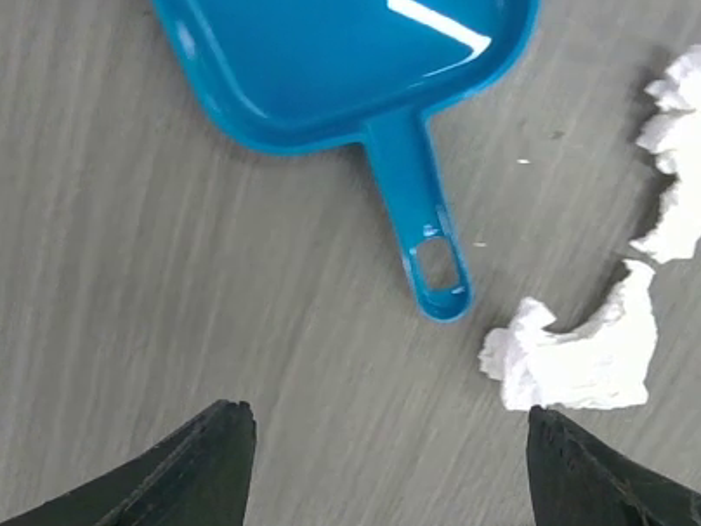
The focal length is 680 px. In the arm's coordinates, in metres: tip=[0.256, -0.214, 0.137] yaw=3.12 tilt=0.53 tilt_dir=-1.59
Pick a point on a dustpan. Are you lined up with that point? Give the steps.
Dustpan: pixel (334, 18)
Spot straight below the gripper: (391, 274)
Offset right in the picture: about -0.019 m
Offset up in the picture: about 0.091 m
Picture right, in the arm's axes = (cos(yaw), sin(yaw)) = (cos(3.12), sin(3.12)) = (-1.000, 0.022)
Picture up, in the arm's axes = (-sin(yaw), cos(yaw)) = (-0.022, -1.000)
Move = offset right * picture right + offset up * picture up = -0.019 * (-1.000, 0.022) + 0.091 * (-0.022, -1.000) = (0.017, -0.091) m
New position = tip + move = (0.256, -0.214) + (0.017, -0.091) = (0.273, -0.305) m
Distance to move = sqrt(0.017^2 + (-0.091)^2) = 0.093 m
Lined up (within 0.02 m)? 0.093 >= 0.02, so no
